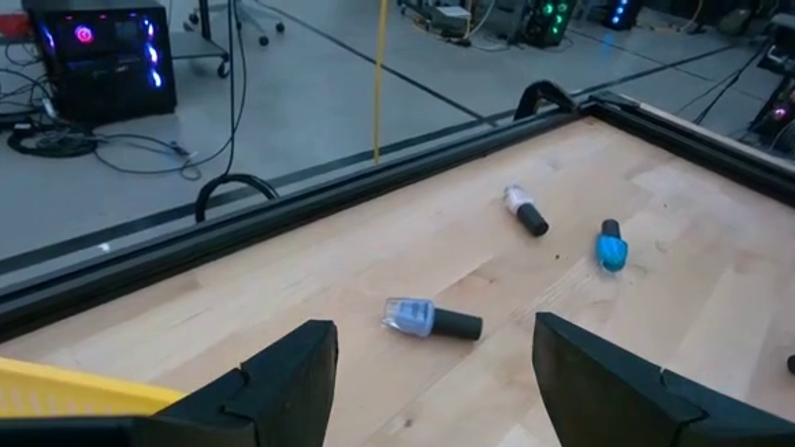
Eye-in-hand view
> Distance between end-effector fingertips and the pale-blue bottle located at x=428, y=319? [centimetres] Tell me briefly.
17.2 cm away.
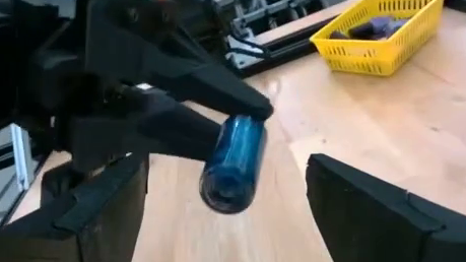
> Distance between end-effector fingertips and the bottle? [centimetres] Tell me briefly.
0.6 cm away.
